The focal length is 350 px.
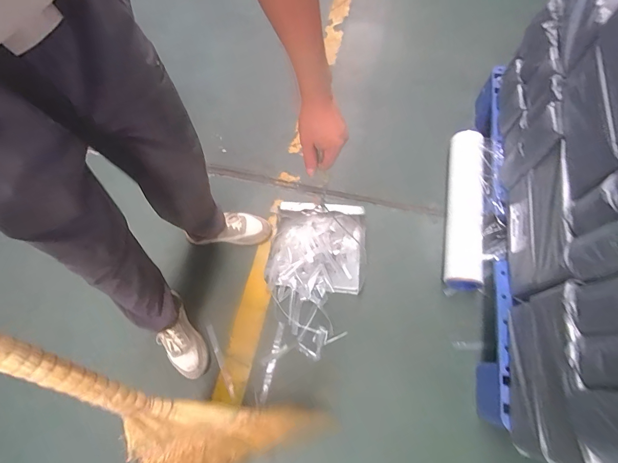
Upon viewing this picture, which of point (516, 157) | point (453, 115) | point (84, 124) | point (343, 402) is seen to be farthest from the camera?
point (453, 115)

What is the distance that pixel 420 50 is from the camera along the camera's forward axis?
151.0 centimetres

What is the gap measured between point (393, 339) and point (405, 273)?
0.20 m

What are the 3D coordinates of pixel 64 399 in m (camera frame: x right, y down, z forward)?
(-0.950, 0.652, 1.359)

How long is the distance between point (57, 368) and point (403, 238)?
35.63 inches

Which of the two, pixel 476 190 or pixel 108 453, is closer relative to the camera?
pixel 476 190

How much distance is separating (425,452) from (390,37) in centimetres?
163.5

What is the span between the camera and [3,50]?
361 millimetres

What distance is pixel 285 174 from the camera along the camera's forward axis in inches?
47.23

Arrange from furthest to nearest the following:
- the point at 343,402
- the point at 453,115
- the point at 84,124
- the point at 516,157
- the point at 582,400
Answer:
the point at 453,115, the point at 343,402, the point at 516,157, the point at 582,400, the point at 84,124

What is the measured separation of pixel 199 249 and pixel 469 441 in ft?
3.09

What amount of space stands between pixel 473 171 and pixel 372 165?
17.39 inches

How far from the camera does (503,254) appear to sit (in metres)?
0.94

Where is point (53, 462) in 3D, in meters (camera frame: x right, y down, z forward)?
(-0.903, 0.818, 1.240)

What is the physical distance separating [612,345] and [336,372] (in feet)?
2.25

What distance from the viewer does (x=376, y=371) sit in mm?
1035

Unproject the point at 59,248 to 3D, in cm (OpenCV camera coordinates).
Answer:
(-42.8, 2.9, 60.1)

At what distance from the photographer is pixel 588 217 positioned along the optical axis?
647 millimetres

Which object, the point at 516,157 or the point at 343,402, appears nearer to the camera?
the point at 516,157

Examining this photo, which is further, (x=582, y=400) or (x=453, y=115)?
(x=453, y=115)

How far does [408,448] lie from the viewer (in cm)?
94.3

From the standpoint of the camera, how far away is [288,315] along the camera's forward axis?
1.02m

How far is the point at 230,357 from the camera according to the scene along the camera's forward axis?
99.4cm
